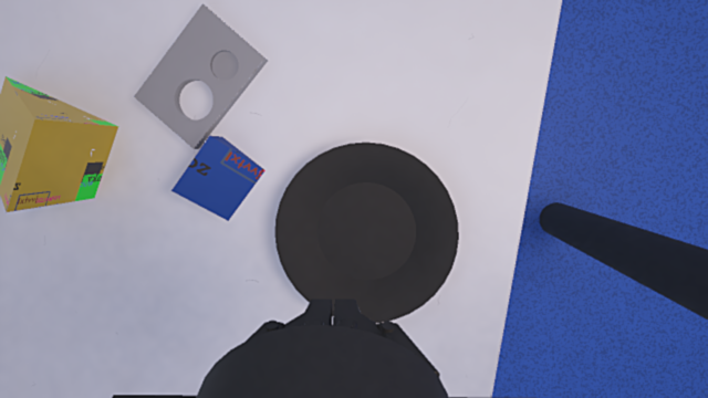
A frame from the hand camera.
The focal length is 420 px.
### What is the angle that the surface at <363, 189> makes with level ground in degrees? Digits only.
0

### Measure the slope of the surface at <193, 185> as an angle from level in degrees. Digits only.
28

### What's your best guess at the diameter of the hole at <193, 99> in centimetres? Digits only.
3.3

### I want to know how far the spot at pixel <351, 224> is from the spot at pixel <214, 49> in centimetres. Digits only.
17.7

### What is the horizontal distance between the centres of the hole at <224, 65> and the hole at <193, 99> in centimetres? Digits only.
3.7

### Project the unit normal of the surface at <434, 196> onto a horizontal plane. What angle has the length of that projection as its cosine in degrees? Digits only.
68

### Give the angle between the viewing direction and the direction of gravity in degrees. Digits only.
8

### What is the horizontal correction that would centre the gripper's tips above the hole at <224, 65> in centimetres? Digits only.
17.1

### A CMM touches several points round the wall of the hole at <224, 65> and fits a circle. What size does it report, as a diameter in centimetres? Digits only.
2.3

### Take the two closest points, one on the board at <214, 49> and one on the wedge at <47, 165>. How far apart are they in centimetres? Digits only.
3.1

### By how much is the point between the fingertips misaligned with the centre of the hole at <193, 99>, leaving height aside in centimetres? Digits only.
17.3

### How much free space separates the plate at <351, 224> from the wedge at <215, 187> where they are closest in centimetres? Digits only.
3.0

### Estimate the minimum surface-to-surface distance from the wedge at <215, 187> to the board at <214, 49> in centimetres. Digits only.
0.9

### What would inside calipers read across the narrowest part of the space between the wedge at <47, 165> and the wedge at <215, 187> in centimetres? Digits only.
7.3

